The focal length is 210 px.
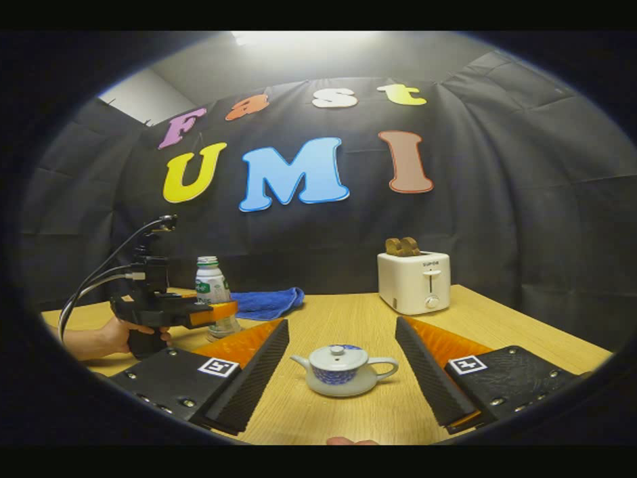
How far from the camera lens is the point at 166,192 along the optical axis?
67.4 cm

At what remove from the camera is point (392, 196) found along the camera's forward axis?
1.880ft

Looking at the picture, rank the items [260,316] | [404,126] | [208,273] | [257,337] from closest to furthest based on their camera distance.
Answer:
[257,337]
[208,273]
[260,316]
[404,126]

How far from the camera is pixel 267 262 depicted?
0.623 m

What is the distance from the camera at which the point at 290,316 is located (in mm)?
447

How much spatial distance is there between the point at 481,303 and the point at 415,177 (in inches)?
18.14

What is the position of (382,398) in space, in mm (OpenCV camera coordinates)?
(70, 199, 147)

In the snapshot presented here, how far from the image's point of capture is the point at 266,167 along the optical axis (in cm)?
62.2

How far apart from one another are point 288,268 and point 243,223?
22.1 centimetres

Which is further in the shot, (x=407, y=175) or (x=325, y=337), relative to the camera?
(x=407, y=175)

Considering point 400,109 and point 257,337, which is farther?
point 400,109

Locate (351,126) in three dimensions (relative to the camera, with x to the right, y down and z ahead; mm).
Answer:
(107, -444, 589)

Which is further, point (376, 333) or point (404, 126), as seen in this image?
point (404, 126)

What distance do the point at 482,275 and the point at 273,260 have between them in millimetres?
689

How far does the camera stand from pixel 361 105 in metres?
0.587

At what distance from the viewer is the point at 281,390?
0.574ft

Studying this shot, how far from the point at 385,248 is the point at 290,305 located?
0.325m

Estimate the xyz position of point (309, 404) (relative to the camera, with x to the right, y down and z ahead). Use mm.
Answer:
(-13, 202, 147)

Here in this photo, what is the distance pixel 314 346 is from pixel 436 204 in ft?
1.853

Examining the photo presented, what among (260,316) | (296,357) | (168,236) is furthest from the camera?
(168,236)

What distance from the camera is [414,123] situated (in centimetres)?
55.6

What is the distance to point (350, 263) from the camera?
1.947ft

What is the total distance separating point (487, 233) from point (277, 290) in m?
0.722
